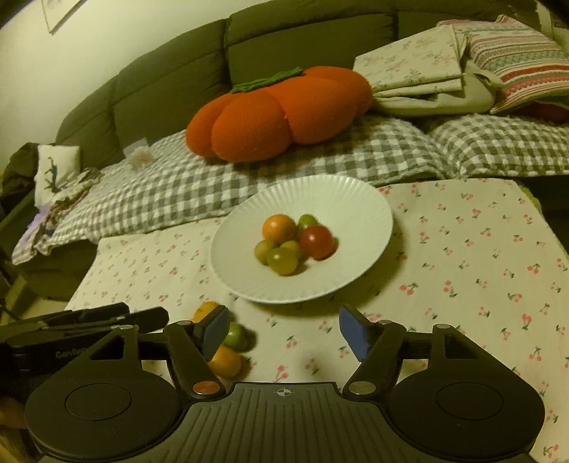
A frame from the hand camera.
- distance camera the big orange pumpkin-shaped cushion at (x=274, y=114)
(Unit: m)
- 0.351 meters
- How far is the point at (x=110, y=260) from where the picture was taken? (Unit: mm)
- 450 millimeters
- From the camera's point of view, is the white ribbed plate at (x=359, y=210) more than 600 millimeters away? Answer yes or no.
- no
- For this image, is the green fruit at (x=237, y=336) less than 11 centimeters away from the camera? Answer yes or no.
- no
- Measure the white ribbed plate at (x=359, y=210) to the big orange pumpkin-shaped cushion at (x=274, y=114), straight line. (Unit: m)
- 0.187 meters
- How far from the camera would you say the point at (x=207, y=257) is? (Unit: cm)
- 35.5 centimeters
